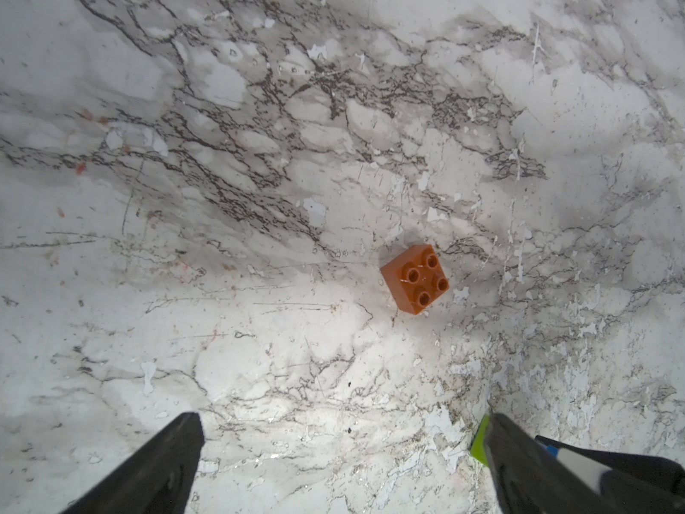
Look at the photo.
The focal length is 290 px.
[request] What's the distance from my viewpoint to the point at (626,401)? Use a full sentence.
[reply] The camera's distance to the point at (626,401) comes out to 0.297 m.
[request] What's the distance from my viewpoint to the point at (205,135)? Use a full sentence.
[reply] The camera's distance to the point at (205,135) comes out to 0.154 m.
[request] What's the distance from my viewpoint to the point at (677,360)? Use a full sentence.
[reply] The camera's distance to the point at (677,360) comes out to 0.329 m.
